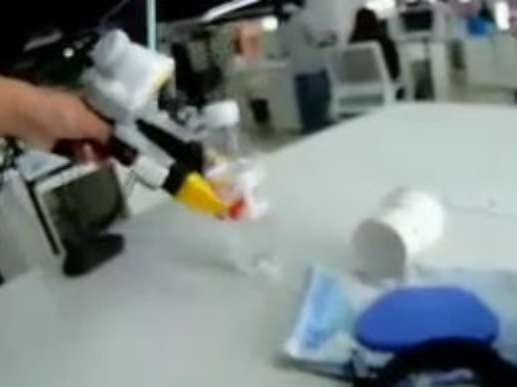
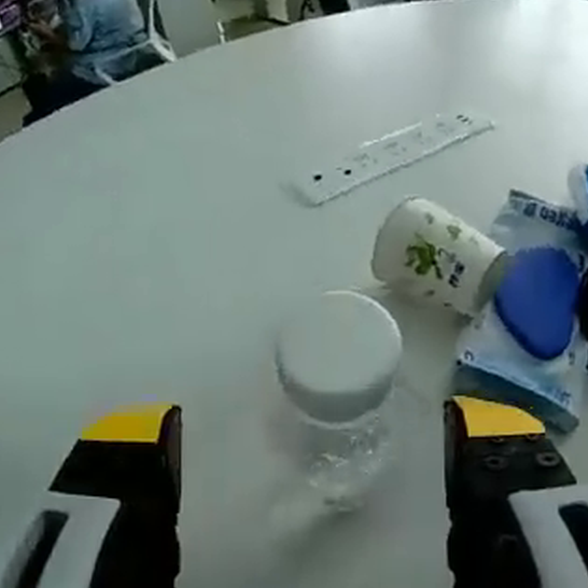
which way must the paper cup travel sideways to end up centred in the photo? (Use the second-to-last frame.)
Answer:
left
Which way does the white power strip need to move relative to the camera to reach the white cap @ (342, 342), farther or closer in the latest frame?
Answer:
closer
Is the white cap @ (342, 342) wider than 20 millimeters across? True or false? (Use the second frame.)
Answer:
true
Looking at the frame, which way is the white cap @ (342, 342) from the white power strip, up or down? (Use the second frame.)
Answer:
down
